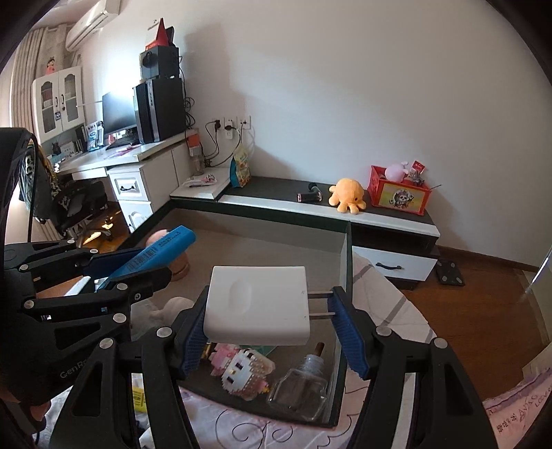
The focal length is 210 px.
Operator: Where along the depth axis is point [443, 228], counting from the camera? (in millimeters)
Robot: approximately 1185 millimeters
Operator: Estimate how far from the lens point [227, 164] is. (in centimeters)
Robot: approximately 130.0 centimeters
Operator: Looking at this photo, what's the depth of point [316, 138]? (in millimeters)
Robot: approximately 1107 millimeters
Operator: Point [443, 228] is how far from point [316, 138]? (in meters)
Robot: approximately 1.115 meters
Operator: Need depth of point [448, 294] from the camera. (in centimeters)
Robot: approximately 100.7 centimeters
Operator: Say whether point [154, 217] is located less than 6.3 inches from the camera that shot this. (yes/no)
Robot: no
